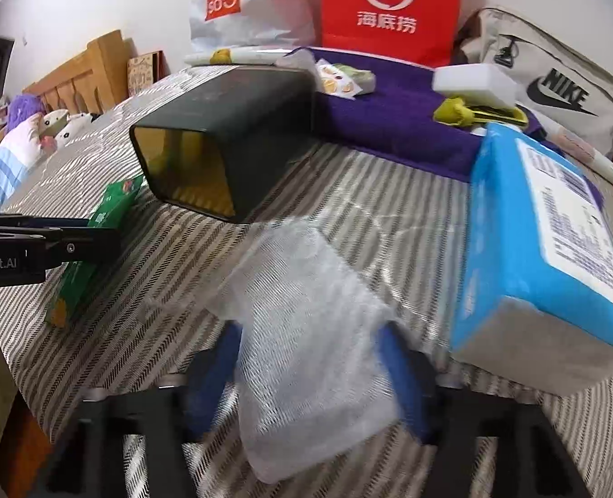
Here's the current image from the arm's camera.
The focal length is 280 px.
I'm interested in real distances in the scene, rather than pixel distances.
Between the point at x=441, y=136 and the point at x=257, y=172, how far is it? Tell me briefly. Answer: They're about 13.7 centimetres apart.
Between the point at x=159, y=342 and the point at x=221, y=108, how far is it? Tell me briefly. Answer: They're about 12.6 centimetres apart.
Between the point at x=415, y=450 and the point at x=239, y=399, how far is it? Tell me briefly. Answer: They're about 7.9 centimetres apart.
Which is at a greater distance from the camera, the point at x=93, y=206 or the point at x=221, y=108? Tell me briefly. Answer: That's the point at x=93, y=206.
